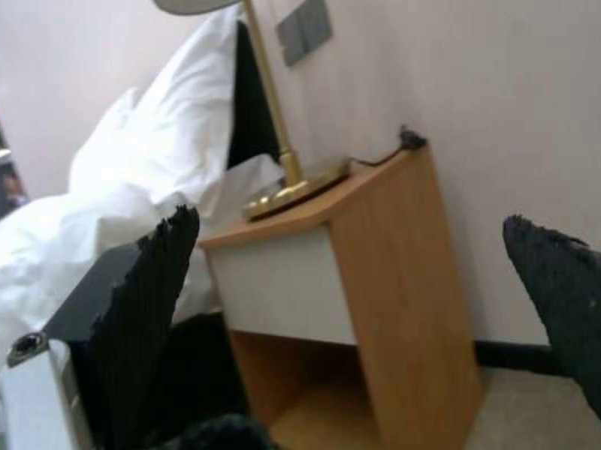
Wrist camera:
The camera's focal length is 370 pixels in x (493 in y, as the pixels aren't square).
In this image, which is closer: the spot at pixel (405,412) or the spot at pixel (249,348)?
Answer: the spot at pixel (405,412)
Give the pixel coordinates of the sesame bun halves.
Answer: not in frame
If I'm looking through this camera, how far away is the nightstand at (363,289)? (Unit: cm)
Answer: 54.3 cm
